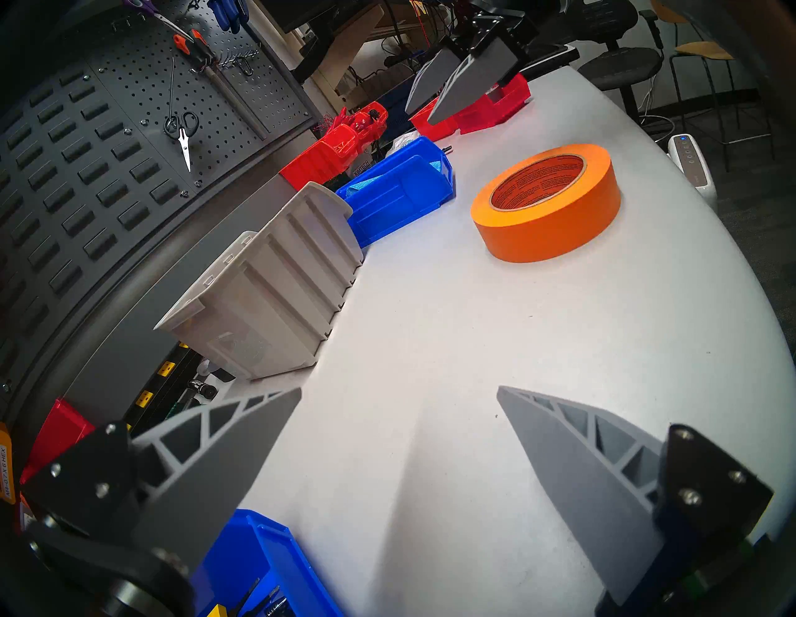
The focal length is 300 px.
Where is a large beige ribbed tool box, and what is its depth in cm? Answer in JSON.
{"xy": [258, 311], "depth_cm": 26.3}
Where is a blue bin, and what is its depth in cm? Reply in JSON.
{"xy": [410, 183], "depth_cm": 38.6}
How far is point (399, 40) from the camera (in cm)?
168.0
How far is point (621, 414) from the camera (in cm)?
12.3
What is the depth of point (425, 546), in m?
0.132
